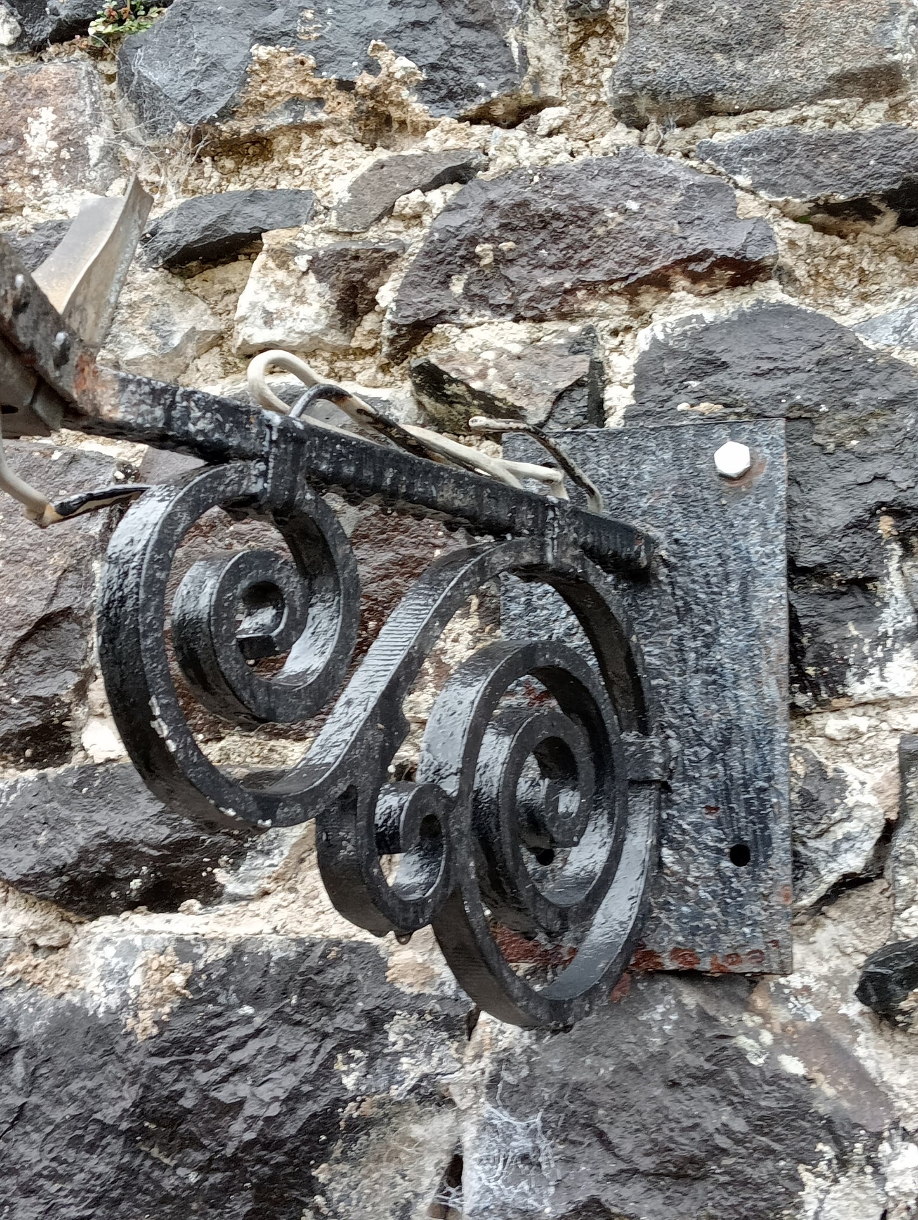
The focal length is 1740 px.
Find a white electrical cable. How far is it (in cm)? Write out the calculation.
Location: (391, 426)
Edges: (250, 367), (567, 496)
Size in pixels = √((567 - 250)² + (496 - 367)²) = 342 px
True size ≈ 13.9 cm
Distance = focal length · true size / size in pixels = 1740 · 13.9 / 342 = 70.7 cm
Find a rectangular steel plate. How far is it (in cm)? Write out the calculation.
Location: (702, 676)
Edges: (673, 427), (737, 969)
Size in pixels = √((737 - 673)² + (969 - 427)²) = 546 px
True size ≈ 25.8 cm
Distance = focal length · true size / size in pixels = 1740 · 25.8 / 546 = 82.2 cm
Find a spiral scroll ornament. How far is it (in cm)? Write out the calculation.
Location: (485, 760)
Edges: (120, 531), (641, 911)
Size in pixels = √((641 - 120)² + (911 - 531)²) = 645 px
True size ≈ 25.2 cm
Distance = focal length · true size / size in pixels = 1740 · 25.2 / 645 = 68.0 cm
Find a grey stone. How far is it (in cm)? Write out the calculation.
Location: (572, 241)
Edges: (407, 273), (762, 222)
Size in pixels = √((762 - 407)² + (273 - 222)²) = 359 px
True size ≈ 18.4 cm
Distance = focal length · true size / size in pixels = 1740 · 18.4 / 359 = 89.2 cm
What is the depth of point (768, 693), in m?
0.815
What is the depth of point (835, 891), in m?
0.816
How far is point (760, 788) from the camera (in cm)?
81.2
